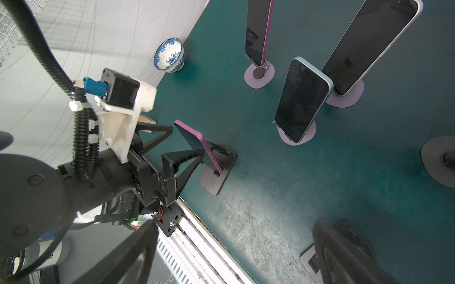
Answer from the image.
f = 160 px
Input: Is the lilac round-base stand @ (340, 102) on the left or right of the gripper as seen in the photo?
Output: right
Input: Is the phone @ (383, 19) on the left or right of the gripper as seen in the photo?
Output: right
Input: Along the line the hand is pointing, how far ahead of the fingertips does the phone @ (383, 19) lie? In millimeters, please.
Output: 208 mm
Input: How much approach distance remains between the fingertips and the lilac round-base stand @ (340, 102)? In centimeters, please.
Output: 29.5 cm
